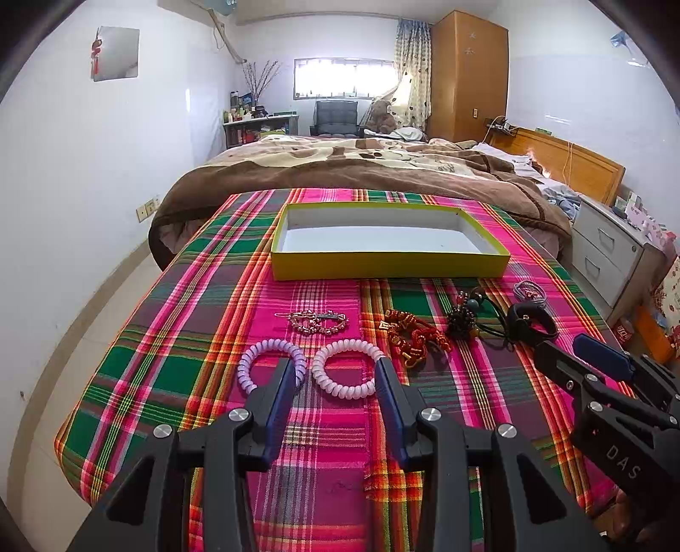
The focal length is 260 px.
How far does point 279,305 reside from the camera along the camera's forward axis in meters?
0.24

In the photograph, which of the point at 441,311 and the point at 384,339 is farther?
the point at 441,311

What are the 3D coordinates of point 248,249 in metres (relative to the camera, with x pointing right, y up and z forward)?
(-0.115, 0.061, 0.322)

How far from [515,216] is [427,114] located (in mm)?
2305

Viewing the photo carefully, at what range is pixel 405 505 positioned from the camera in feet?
0.36

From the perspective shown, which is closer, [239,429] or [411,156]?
[239,429]

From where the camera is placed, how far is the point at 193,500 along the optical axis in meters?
0.10

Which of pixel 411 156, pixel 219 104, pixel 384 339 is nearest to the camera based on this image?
pixel 384 339

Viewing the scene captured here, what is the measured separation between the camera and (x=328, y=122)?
2.39 m

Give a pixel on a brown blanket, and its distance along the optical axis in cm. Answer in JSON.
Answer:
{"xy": [361, 174], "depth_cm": 84.1}

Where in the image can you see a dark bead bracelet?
[460,319]

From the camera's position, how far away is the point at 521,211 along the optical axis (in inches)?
30.48

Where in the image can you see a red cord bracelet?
[410,337]

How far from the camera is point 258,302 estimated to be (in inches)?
9.58

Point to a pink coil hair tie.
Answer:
(344,390)

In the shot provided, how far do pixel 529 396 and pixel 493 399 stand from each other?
1.53 inches

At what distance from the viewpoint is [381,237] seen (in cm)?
35.0

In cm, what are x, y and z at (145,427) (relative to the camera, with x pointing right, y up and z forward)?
(-13.8, -9.4, 13.3)

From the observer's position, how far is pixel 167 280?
265 millimetres

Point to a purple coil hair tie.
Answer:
(268,345)

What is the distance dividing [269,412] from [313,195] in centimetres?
47.5

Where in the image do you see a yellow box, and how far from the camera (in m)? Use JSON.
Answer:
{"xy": [389, 265], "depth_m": 0.264}

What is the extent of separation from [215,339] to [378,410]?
145 millimetres
